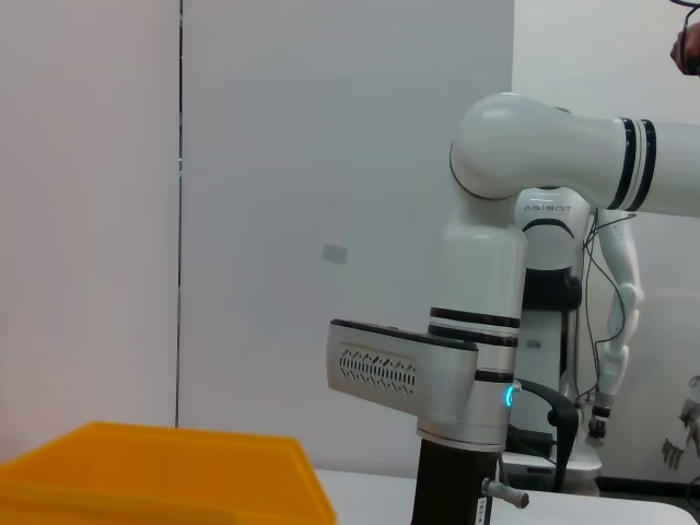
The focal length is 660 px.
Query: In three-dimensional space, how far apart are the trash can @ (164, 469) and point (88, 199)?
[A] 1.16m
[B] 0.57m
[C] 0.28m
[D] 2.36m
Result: C
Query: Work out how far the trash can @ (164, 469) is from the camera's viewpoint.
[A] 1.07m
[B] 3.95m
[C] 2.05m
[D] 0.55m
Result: D
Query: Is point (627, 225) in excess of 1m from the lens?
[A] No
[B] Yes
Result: B
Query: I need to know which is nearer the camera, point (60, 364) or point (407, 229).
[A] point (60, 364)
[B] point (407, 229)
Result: A
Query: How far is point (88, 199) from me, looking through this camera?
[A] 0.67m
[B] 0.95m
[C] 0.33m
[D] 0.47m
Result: A
